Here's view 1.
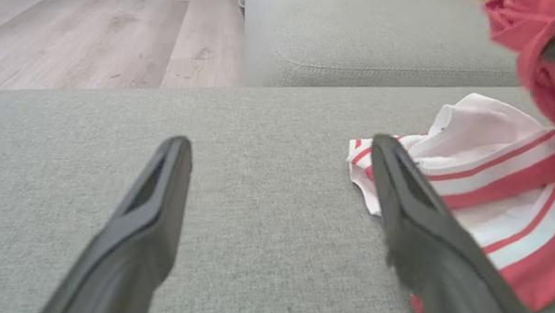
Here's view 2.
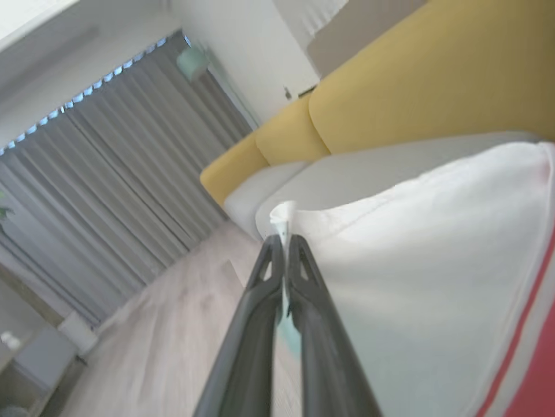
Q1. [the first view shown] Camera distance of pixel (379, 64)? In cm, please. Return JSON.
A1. {"result_cm": 64.2}

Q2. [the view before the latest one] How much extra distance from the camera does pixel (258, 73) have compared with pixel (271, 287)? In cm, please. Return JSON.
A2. {"result_cm": 50.1}

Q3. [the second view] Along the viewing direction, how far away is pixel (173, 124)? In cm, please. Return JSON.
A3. {"result_cm": 338.5}

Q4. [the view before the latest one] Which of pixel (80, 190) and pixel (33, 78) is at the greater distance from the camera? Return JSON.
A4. {"result": "pixel (33, 78)"}

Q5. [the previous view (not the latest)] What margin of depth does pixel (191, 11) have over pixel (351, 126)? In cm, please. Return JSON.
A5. {"result_cm": 175.9}

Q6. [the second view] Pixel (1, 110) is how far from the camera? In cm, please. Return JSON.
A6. {"result_cm": 273.1}

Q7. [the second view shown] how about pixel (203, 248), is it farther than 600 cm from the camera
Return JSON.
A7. {"result": false}

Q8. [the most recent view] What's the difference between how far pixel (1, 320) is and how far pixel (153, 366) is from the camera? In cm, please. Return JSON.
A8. {"result_cm": 73.9}

